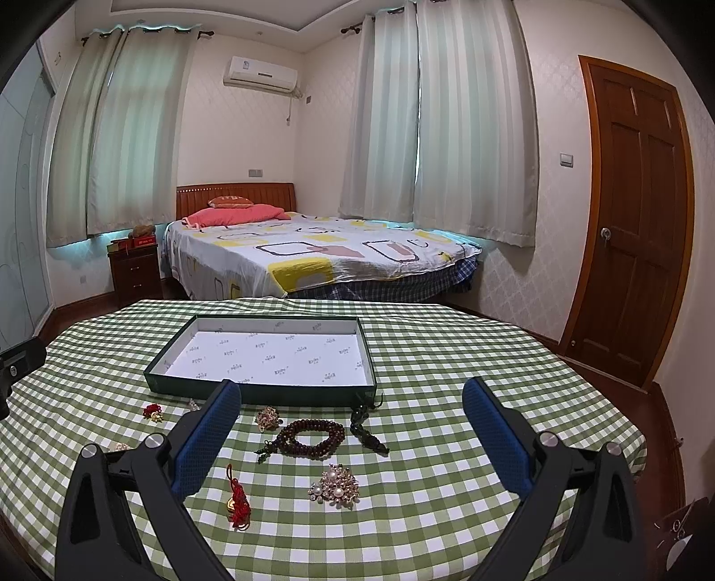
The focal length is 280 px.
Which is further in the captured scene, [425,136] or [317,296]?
[425,136]

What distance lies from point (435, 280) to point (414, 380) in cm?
103.6

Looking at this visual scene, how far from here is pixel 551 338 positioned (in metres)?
1.399

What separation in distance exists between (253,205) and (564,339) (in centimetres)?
269.0

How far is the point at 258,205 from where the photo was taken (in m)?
2.338

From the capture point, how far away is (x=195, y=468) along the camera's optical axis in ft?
0.215

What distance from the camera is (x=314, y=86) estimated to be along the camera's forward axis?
234.6cm

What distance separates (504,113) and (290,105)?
244.9 cm

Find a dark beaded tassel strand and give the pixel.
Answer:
(368,431)

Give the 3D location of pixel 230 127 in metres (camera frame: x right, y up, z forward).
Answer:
(-1.229, 1.862, 2.203)

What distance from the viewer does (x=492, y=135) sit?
129.1 centimetres

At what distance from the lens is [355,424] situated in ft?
1.002

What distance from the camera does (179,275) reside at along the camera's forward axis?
5.550ft

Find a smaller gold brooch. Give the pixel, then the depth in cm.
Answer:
[267,418], 29.6 cm

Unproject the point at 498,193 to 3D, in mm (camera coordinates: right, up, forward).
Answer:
(917, 691, 1389)

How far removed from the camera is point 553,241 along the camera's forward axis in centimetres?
127.2

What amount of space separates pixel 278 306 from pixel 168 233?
1996mm

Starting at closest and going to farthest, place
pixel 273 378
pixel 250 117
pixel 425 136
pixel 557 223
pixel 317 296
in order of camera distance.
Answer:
pixel 273 378 < pixel 317 296 < pixel 557 223 < pixel 425 136 < pixel 250 117

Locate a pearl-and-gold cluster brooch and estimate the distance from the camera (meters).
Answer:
(335, 486), 0.218 meters

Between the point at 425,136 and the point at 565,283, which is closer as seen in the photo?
the point at 565,283
